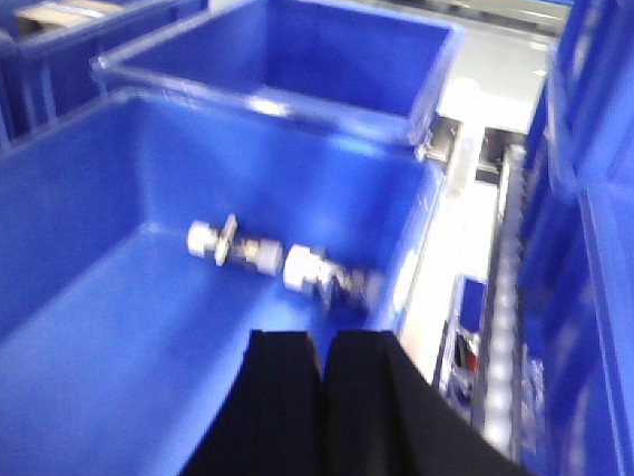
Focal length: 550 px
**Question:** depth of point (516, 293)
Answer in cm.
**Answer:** 63.4 cm

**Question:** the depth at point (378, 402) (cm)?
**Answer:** 9.7 cm

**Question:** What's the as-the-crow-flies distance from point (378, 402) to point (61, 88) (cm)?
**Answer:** 69.4 cm

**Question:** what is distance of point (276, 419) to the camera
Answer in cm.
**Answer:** 9.0 cm

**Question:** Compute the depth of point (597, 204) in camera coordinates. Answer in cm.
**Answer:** 45.1 cm

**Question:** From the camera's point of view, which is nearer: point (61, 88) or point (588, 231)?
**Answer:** Point (588, 231)

